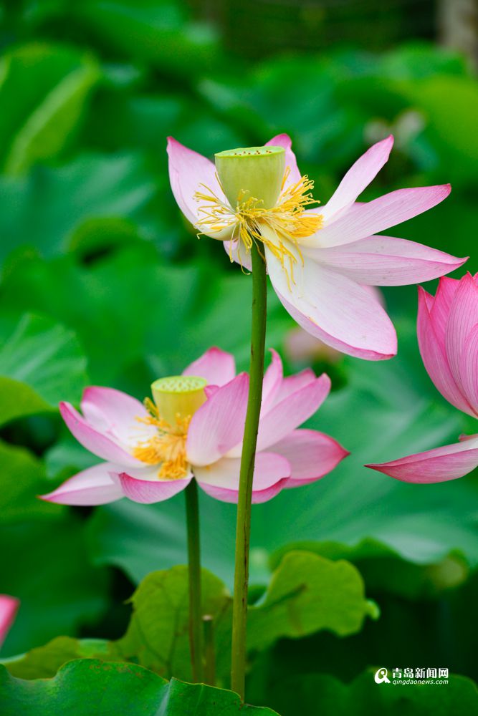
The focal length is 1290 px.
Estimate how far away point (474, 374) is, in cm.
68.9
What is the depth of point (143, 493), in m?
0.72
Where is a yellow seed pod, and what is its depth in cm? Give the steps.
Pixel: (251, 174)
Edges: (217, 173), (283, 175)
Size in pixels = sqrt((283 - 217)^2 + (175 - 173)^2) = 66 px
Actual size: about 3.5 cm
Depth = focal length * actual size / size in pixels = 1290 * 3.5 / 66 = 68.4 cm
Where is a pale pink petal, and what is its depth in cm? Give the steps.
Pixel: (386, 260)
Edges: (304, 252), (461, 265)
Size in pixels = sqrt((461 - 304)^2 + (265 - 252)^2) = 158 px
Actual size: about 8.4 cm
Depth = focal length * actual size / size in pixels = 1290 * 8.4 / 158 = 68.6 cm
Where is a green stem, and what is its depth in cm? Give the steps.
Pixel: (249, 472)
Edges: (241, 698), (256, 247)
Size in pixels = sqrt((256 - 241)^2 + (698 - 247)^2) = 451 px
Actual size: about 23.7 cm
Depth = focal length * actual size / size in pixels = 1290 * 23.7 / 451 = 67.8 cm
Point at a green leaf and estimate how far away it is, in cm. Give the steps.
Pixel: (270, 621)
Edges: (6, 664), (362, 586)
Size in pixels = sqrt((362 - 6)^2 + (664 - 586)^2) = 364 px
Actual size: about 25.0 cm
Depth = focal length * actual size / size in pixels = 1290 * 25.0 / 364 = 88.6 cm
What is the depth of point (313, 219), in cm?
70.7
